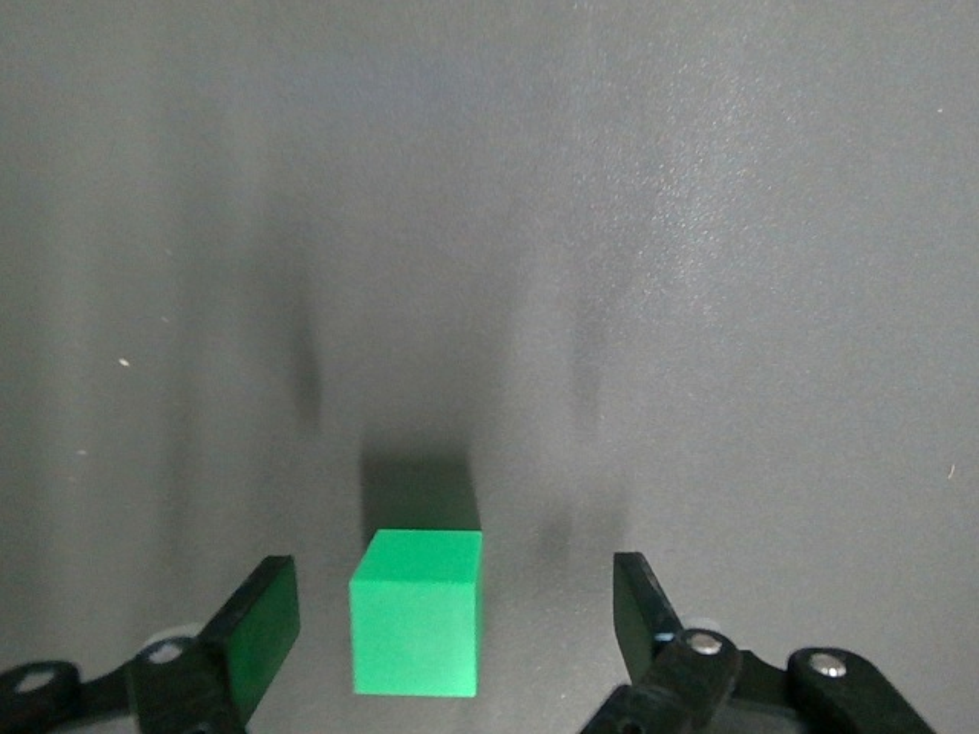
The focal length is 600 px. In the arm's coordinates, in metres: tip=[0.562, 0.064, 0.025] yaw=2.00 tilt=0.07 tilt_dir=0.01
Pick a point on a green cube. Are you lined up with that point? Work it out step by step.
Green cube: pixel (416, 612)
Spot straight below the gripper: (457, 597)
Error right in the picture ≈ -0.010 m
Error up in the picture ≈ -0.003 m
Picture right, in the arm's axes = (cos(yaw), sin(yaw)) = (cos(2.00), sin(2.00)) = (-0.416, 0.909)
Picture up, in the arm's axes = (-sin(yaw), cos(yaw)) = (-0.909, -0.416)
Move = error right * picture right + error up * picture up = -0.010 * (-0.416, 0.909) + (-0.003) * (-0.909, -0.416) = (0.007, -0.008) m
Target = tip + move = (0.562, 0.064) + (0.007, -0.008) = (0.569, 0.056) m
Distance to move = sqrt(0.007^2 + (-0.008)^2) = 0.011 m
Lined up (within 0.02 m)? 0.011 < 0.02, so yes
